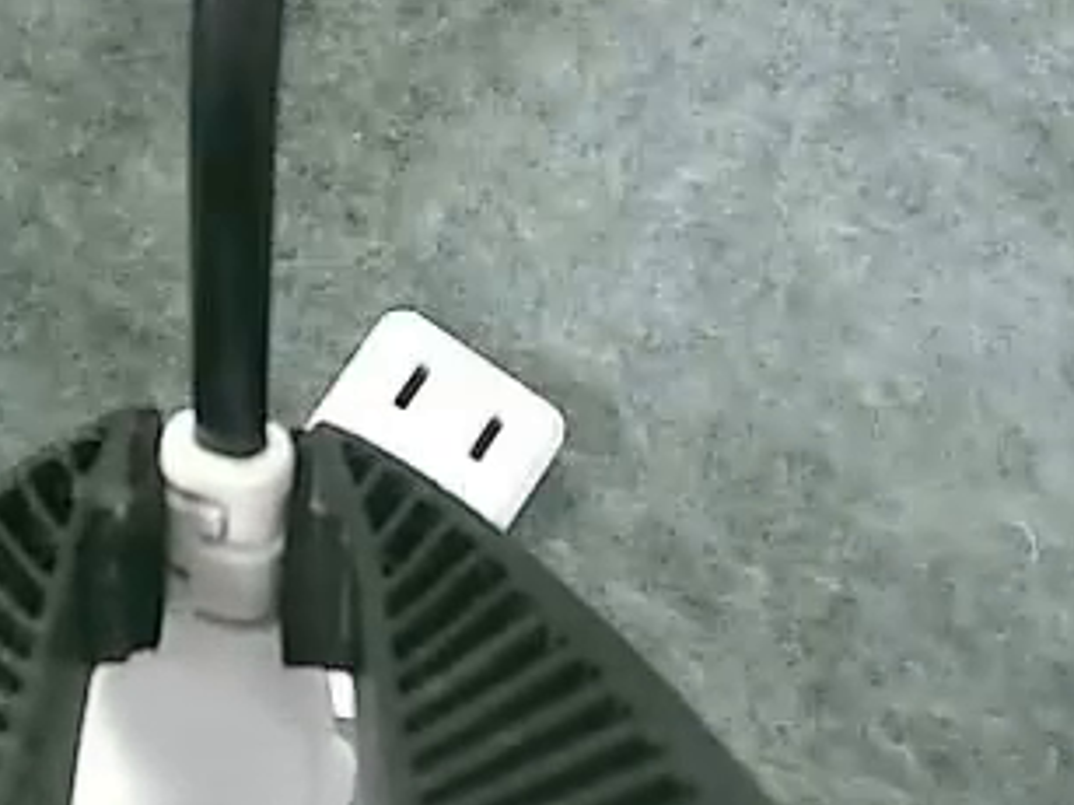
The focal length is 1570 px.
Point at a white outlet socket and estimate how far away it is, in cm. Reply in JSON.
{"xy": [442, 414], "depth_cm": 21.0}
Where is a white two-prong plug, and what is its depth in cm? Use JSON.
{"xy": [211, 747], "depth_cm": 12.4}
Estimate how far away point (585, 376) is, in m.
0.231
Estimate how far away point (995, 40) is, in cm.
24.4
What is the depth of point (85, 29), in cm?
24.6
